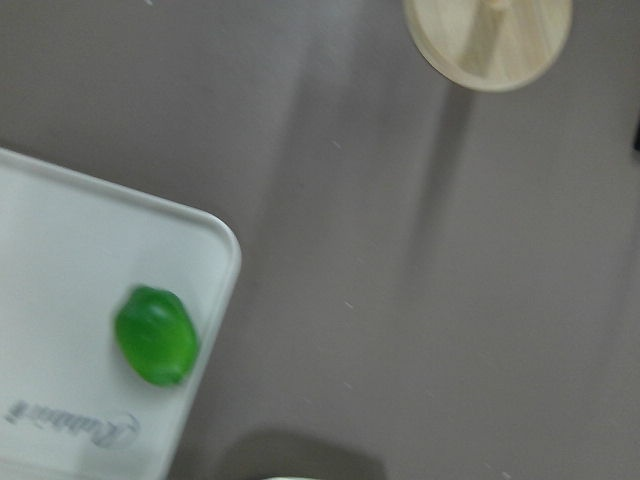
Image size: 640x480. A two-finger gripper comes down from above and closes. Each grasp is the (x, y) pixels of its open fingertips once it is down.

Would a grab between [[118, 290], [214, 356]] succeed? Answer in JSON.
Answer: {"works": true}

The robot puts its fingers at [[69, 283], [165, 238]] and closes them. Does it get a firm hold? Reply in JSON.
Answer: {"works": false, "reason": "misses"}

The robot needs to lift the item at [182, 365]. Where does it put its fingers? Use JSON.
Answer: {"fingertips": [[113, 359], [204, 305]]}

